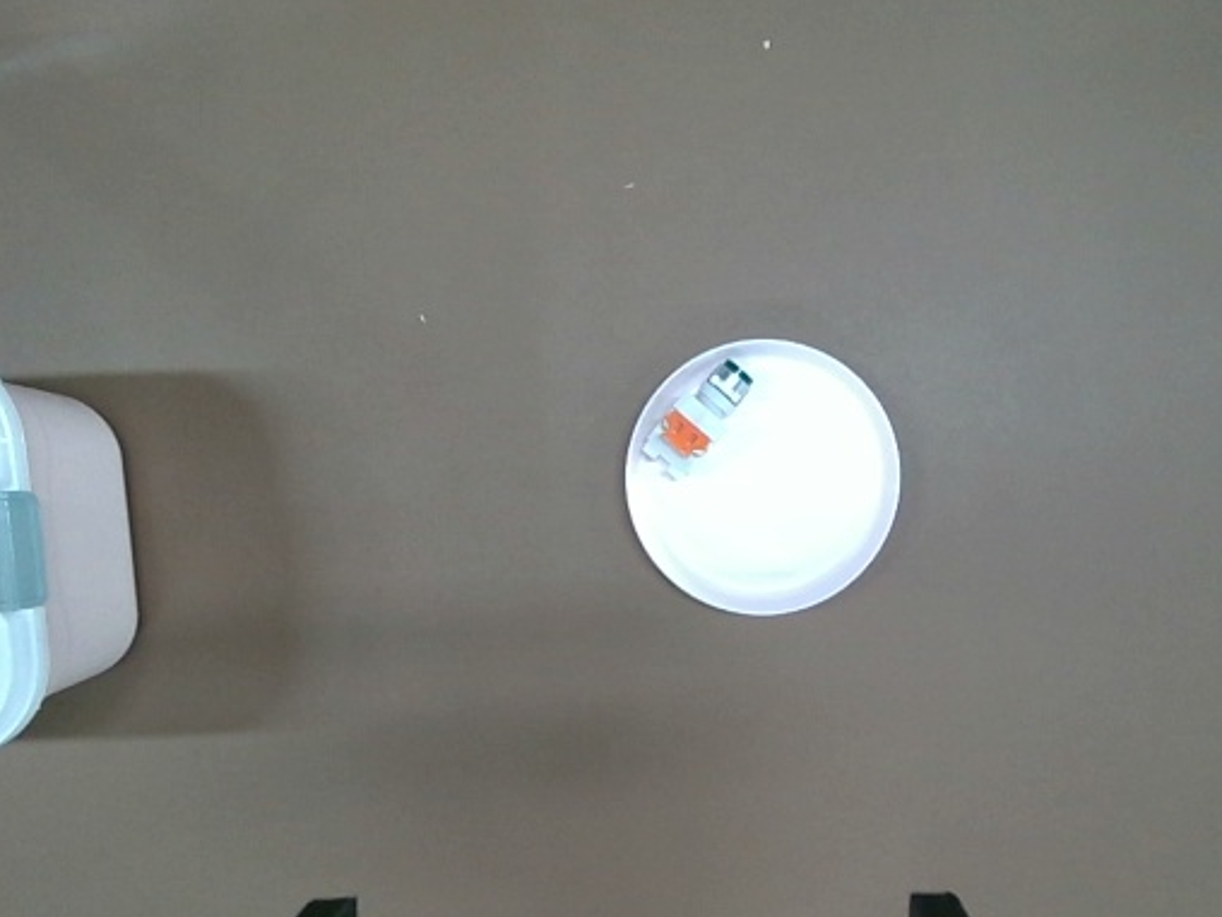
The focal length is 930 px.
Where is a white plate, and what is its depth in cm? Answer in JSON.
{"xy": [773, 523], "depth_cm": 63.8}
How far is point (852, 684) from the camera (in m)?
0.655
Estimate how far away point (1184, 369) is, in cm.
62.5
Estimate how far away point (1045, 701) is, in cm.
65.1
